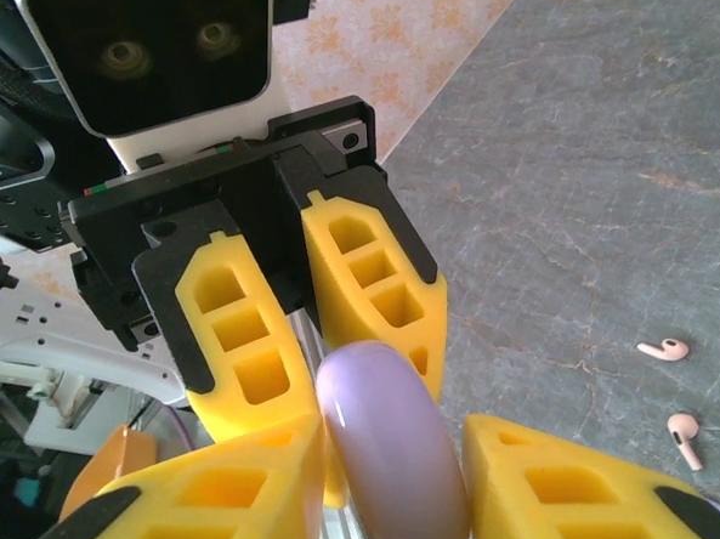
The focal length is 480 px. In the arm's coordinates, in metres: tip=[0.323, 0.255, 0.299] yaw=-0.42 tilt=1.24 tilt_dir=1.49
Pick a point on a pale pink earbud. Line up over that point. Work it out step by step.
Pale pink earbud: at (673, 351)
Going straight down, the gripper lands at: (395, 435)
Error right in the image: about 0.001 m
Error up in the image: about 0.111 m
Image right, in the arm's axes = (cos(yaw), sin(yaw)) = (cos(-0.42), sin(-0.42)) = (0.913, -0.408)
Image up, in the arm's axes = (-sin(yaw), cos(yaw)) = (0.408, 0.913)
Move = error right * image right + error up * image up = 0.001 * (0.913, -0.408) + 0.111 * (0.408, 0.913) = (0.046, 0.101) m
Target = tip + move = (0.323, 0.255) + (0.046, 0.101) = (0.369, 0.356) m
Length of the move = sqrt(0.046^2 + 0.101^2) = 0.111 m
Lined up before the move (within 0.02 m)? 0.111 >= 0.02, so no
